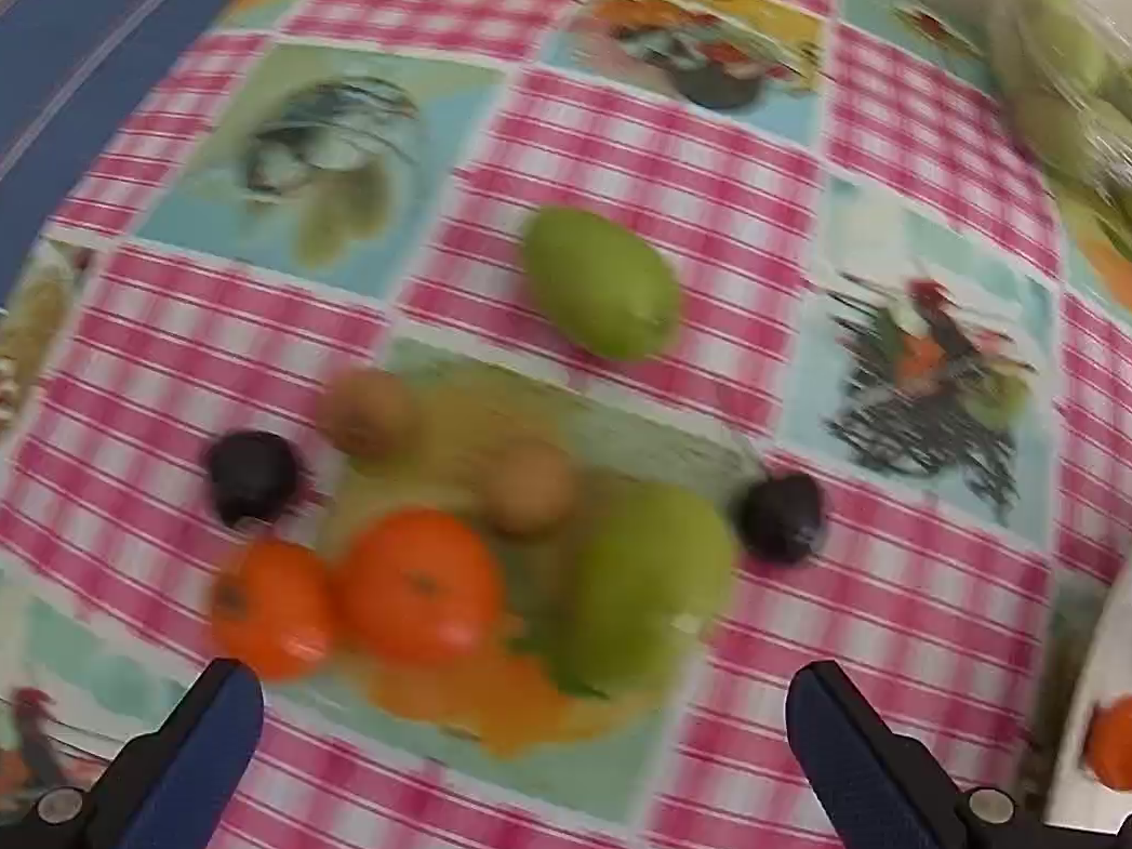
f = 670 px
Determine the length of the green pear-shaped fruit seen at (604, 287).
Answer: 51 millimeters
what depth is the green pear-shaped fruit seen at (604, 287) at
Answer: 173 millimeters
